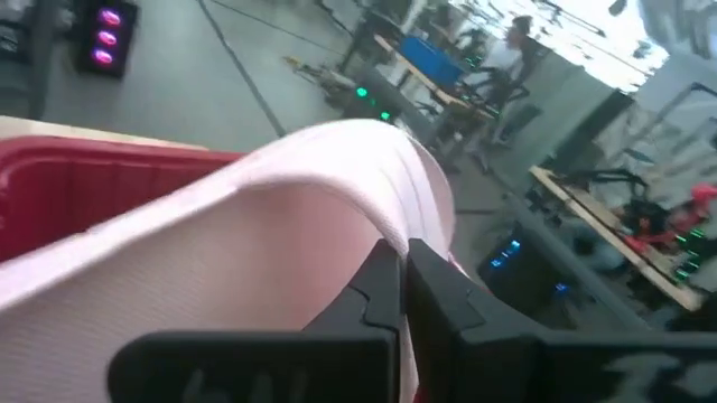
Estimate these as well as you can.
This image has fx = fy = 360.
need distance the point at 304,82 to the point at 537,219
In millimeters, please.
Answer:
I'd say 2680 millimeters.
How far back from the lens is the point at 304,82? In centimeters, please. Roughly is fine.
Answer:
I'd say 393 centimeters.
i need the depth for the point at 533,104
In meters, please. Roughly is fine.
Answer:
4.53 meters, roughly.
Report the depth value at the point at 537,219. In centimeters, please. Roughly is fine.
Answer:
It's roughly 288 centimeters from the lens.
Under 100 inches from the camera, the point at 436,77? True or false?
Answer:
False.
